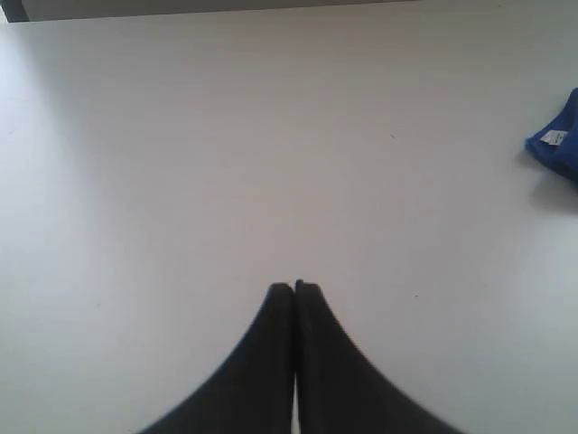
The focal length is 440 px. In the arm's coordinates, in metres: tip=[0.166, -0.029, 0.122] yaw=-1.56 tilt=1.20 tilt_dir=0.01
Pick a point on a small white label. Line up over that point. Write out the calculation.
Small white label: pixel (555, 137)
Spot straight below the gripper: below the image
Gap right in the image ≈ 0.214 m
Gap up in the image ≈ 0.233 m
Image right, in the arm's axes = (cos(yaw), sin(yaw)) = (cos(-1.56), sin(-1.56)) = (0.011, -1.000)
Image up, in the arm's axes = (-sin(yaw), cos(yaw)) = (1.000, 0.011)
Move = gap right * image right + gap up * image up = 0.214 * (0.011, -1.000) + 0.233 * (1.000, 0.011) = (0.235, -0.211) m
Goal = tip + move = (0.166, -0.029) + (0.235, -0.211) = (0.401, -0.240) m
Length of the move = sqrt(0.235^2 + (-0.211)^2) = 0.316 m
Lined up to begin with (within 0.02 m)? 0.316 >= 0.02, so no
